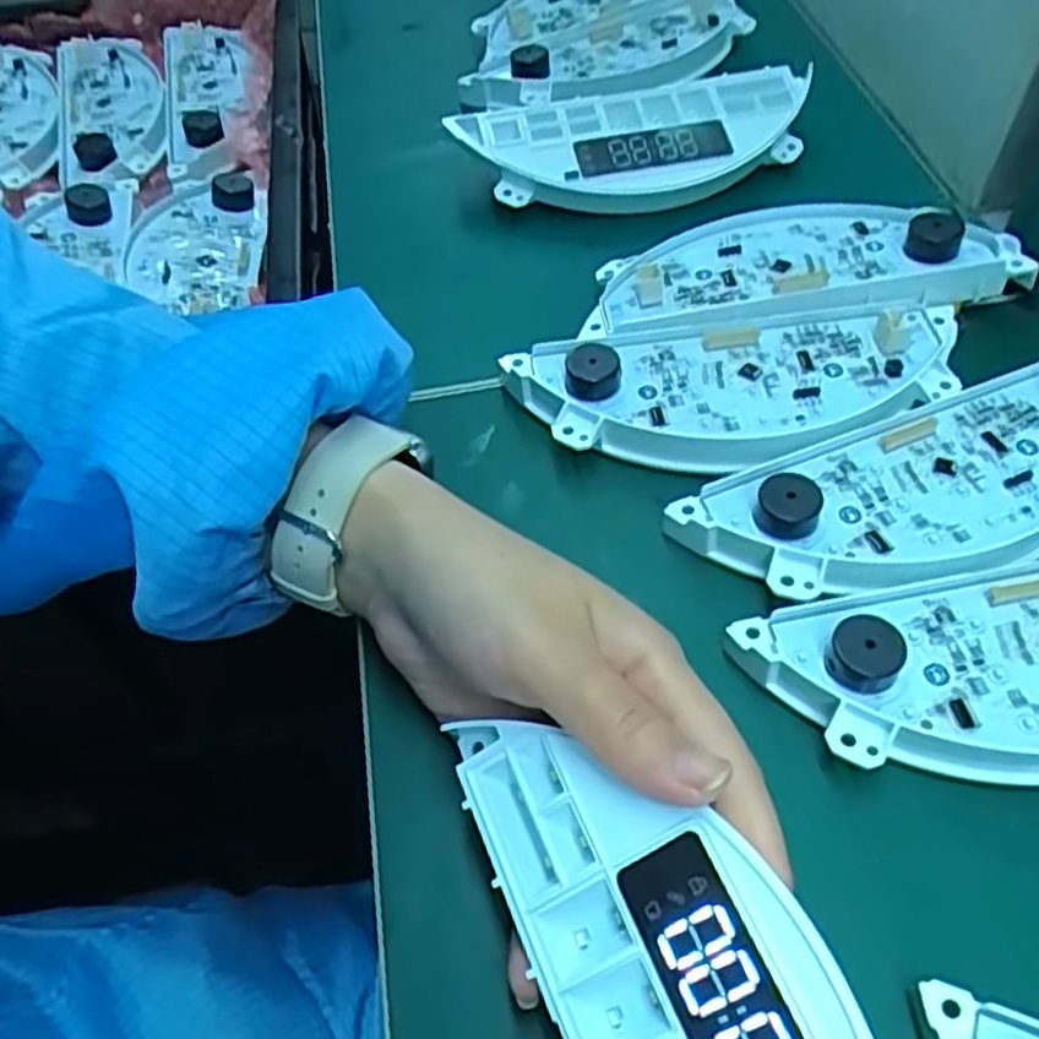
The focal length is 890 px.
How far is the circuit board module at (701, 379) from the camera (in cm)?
34.8
